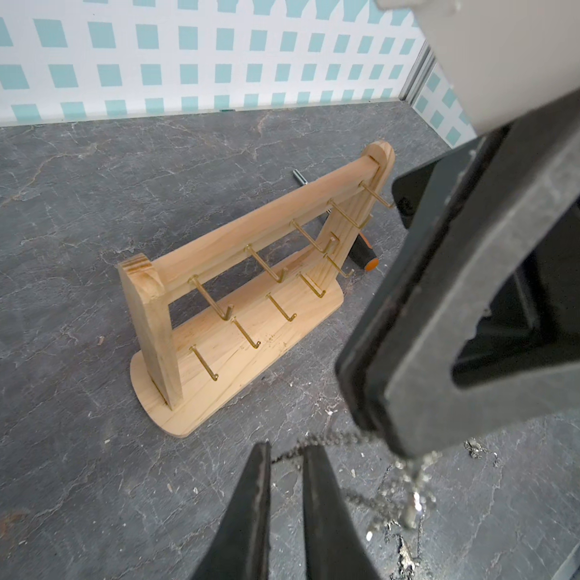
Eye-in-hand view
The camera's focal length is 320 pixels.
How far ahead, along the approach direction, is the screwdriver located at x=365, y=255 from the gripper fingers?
33.6 cm.
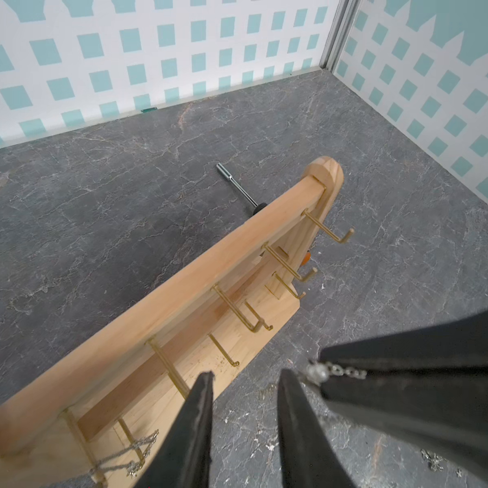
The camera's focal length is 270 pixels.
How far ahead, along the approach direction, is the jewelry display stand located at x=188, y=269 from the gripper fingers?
6.0 cm.
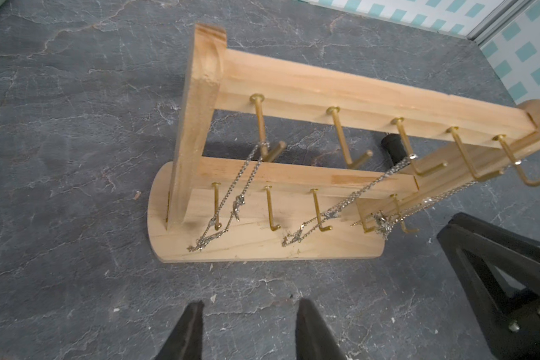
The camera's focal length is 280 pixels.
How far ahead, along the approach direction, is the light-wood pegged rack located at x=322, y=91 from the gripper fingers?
7.4 cm.
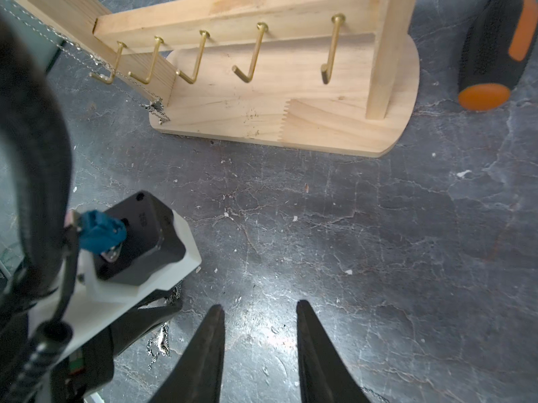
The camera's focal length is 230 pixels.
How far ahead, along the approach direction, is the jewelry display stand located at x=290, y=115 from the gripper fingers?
13.4 cm.
